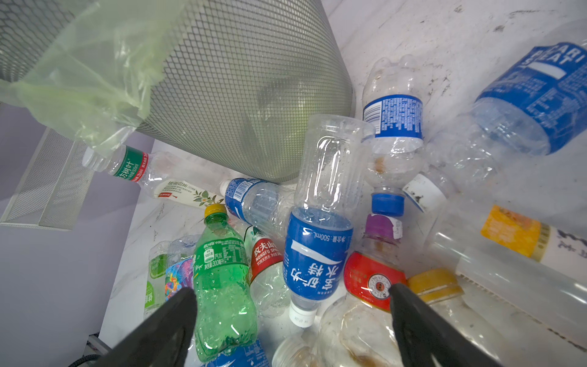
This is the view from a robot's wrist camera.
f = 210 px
1. Split the photo with one vertical cut so the blue-labelled bottle at pixel <339, 138> and the green bottle at pixel <227, 312> land in different parts: is the blue-labelled bottle at pixel <339, 138> in the left or right part? Format: JSON
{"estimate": "right"}
2. If a finger tracing straight across the picture must touch the blue-labelled bottle at pixel <339, 138> before the green bottle at pixel <227, 312>, does it start from the left or right? Format: JSON
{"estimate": "right"}
3. In top-left-origin pixel coordinates, would checking whether the y of the blue-labelled bottle at pixel <339, 138> exceeds the y of the green bottle at pixel <227, 312> return true? Format: JSON
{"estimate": "no"}
